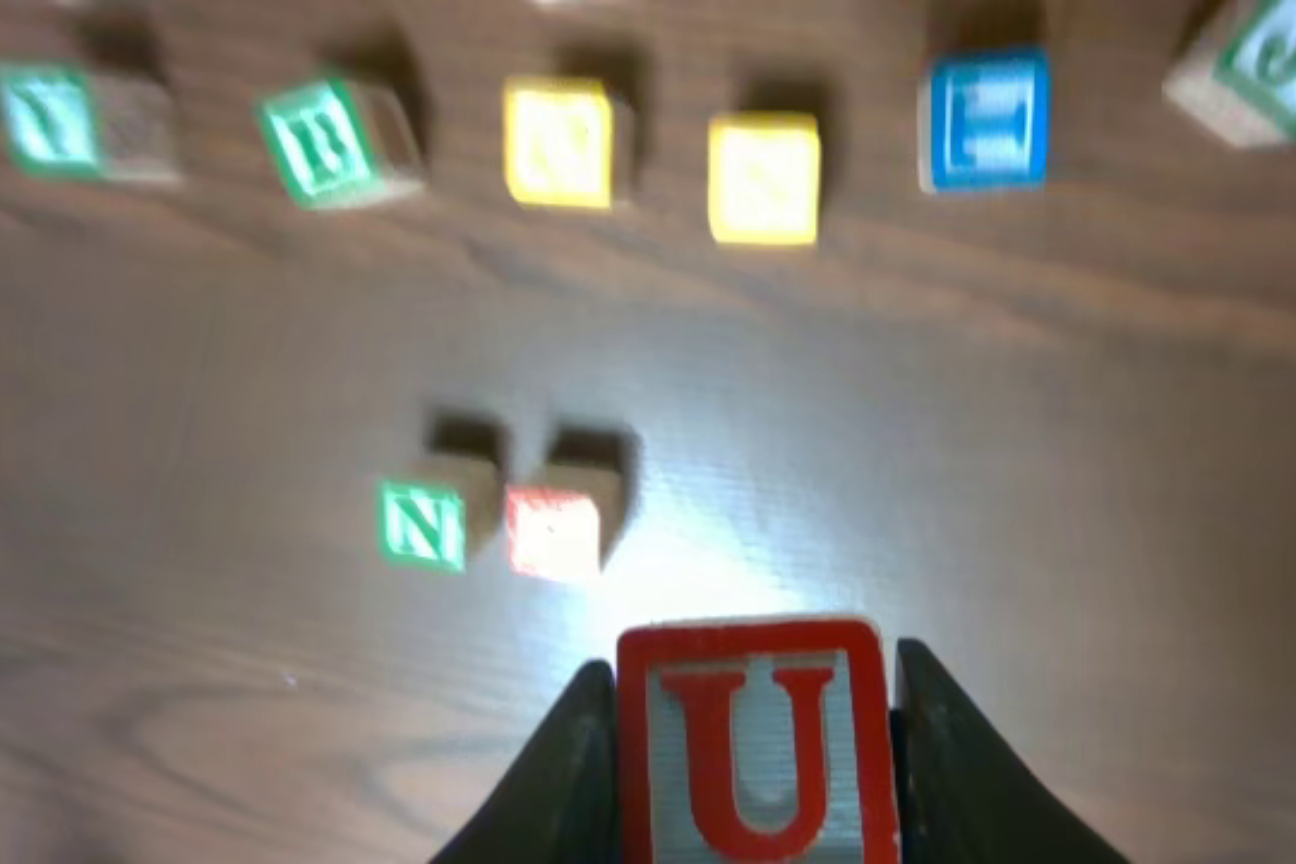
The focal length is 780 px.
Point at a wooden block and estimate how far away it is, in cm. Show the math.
Location: (85, 118)
Opposite edges: (86, 73), (86, 178)
Apparent span = 178 - 73 = 105 px
Physical span: about 3.1 cm
Depth = focal length * physical span / apparent span = 780 * 3.1 / 105 = 23.0 cm
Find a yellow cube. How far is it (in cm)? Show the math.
Location: (764, 145)
Opposite edges: (711, 178), (819, 178)
Apparent span = 819 - 711 = 108 px
Physical span: about 3.0 cm
Depth = focal length * physical span / apparent span = 780 * 3.0 / 108 = 21.7 cm
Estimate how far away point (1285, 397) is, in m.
0.24
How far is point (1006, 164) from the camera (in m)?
0.21
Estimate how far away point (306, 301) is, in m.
0.28
